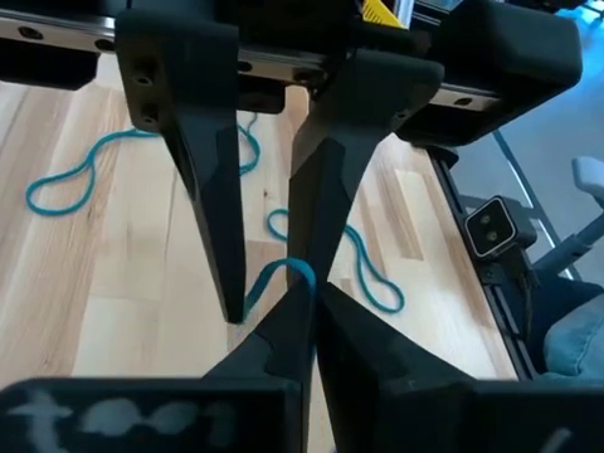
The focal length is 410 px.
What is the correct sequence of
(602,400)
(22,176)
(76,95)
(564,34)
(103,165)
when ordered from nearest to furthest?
1. (602,400)
2. (564,34)
3. (22,176)
4. (103,165)
5. (76,95)

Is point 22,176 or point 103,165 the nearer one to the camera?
point 22,176

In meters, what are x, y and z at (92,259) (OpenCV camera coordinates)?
(-0.137, 0.022, 0.258)

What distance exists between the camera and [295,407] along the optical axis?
35mm

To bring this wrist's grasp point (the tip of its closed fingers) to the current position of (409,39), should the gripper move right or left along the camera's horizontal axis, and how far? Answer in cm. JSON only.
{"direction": "right", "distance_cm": 3.0}

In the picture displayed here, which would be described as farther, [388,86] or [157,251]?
[157,251]

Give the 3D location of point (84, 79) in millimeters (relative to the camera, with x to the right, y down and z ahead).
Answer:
(-78, -53, 143)

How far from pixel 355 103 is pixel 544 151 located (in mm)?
2390

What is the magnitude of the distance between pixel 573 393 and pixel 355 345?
3.8 cm

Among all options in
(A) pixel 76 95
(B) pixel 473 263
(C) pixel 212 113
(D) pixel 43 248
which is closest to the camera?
(C) pixel 212 113

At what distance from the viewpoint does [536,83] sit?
0.443 ft

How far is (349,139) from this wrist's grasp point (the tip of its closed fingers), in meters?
0.048

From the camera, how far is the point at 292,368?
2.45 inches

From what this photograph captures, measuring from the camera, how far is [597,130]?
253.1cm

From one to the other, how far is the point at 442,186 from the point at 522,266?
124 mm

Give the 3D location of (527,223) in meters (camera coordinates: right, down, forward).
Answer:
(0.198, -0.003, 0.367)

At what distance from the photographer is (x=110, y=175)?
0.982 ft

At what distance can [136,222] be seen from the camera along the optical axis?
0.938 ft

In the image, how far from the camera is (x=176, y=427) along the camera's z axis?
1.37 inches

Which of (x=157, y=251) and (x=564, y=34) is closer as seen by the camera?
(x=564, y=34)

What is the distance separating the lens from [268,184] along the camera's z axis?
353 mm

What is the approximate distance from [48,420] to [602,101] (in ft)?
11.765

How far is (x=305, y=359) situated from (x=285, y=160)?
0.325 m

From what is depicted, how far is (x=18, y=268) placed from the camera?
237mm

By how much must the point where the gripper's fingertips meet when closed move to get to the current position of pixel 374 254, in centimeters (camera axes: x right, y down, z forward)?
(5.7, 0.4, 24.0)

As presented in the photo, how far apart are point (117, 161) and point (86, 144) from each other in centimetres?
2.9

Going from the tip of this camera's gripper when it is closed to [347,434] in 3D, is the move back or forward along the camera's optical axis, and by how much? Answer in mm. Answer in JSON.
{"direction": "back", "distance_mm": 34}
